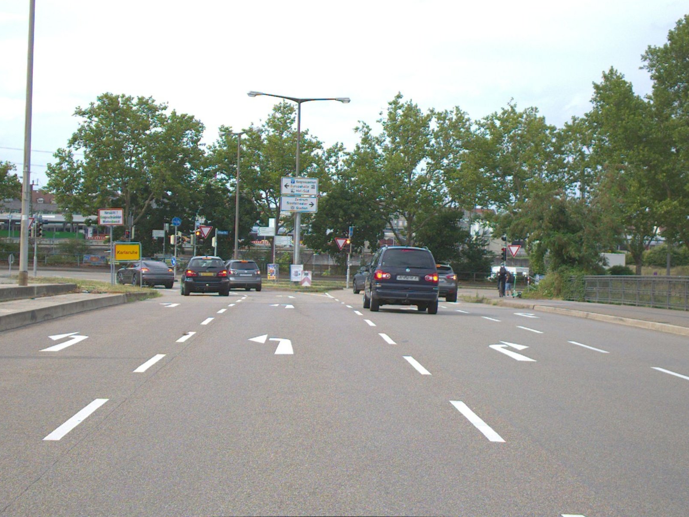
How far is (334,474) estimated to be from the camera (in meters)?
9.48

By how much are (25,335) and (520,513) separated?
50.7 ft

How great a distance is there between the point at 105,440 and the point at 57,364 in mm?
6722

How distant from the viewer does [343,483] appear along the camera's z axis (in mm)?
9223

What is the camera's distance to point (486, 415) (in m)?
13.1

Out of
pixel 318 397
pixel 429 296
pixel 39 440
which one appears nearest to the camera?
pixel 39 440

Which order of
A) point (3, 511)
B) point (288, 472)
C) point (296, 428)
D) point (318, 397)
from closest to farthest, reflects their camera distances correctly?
point (3, 511)
point (288, 472)
point (296, 428)
point (318, 397)

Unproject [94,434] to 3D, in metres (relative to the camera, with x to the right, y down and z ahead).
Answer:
(-1.91, 1.34, 11.25)

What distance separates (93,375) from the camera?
1622cm

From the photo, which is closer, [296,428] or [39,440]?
[39,440]

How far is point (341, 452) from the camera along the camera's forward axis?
34.7 feet

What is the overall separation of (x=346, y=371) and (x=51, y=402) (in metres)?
4.70

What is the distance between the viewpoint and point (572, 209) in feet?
221

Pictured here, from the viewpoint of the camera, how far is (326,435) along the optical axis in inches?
450

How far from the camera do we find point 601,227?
216 ft

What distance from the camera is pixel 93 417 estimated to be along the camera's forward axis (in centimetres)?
1234

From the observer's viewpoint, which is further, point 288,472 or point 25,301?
point 25,301

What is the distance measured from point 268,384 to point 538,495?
676cm

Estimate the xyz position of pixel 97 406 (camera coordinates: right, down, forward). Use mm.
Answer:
(-2216, 1319, 13218)

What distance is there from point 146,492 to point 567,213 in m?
59.6

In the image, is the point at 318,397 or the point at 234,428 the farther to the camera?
the point at 318,397

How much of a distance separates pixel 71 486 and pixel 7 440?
7.01 ft

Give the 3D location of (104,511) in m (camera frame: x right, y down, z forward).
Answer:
(-1.33, 1.40, 8.19)
